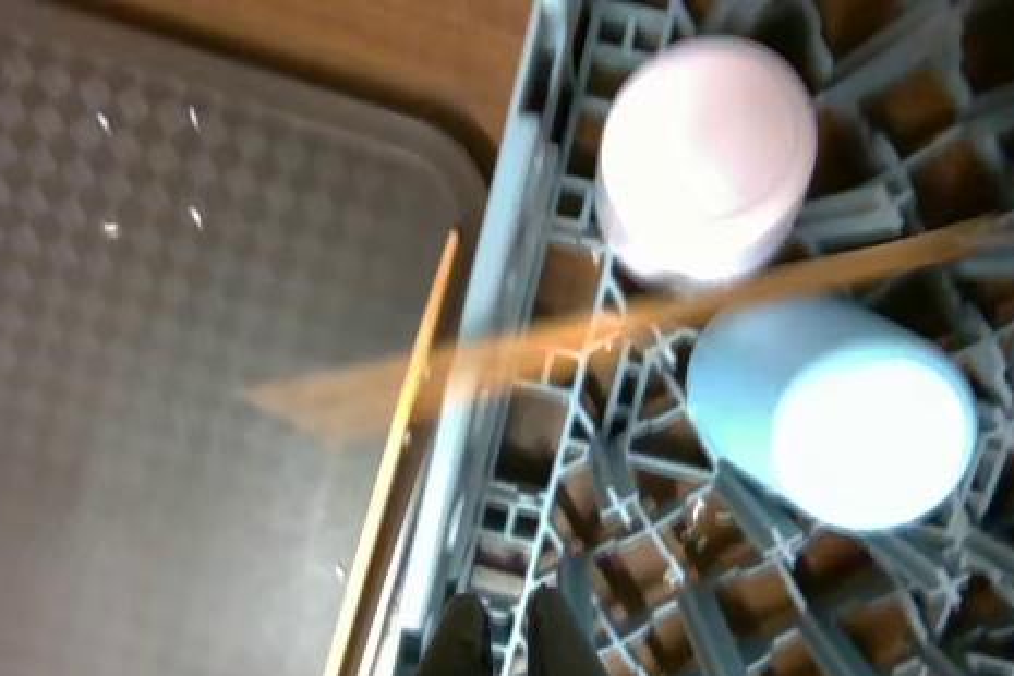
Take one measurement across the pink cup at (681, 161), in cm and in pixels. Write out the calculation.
Actual size: about 5.8 cm
Endpoints: (598, 161), (814, 161)
Apparent size = 814 - 598 = 216 px
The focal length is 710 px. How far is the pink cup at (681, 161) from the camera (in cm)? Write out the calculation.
Depth = focal length * actual size / apparent size = 710 * 5.8 / 216 = 19.1 cm
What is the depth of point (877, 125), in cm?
27.8
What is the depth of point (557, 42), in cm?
20.8
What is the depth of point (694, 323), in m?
0.286
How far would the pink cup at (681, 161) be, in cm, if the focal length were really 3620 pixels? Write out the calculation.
Depth = focal length * actual size / apparent size = 3620 * 5.8 / 216 = 97.2 cm
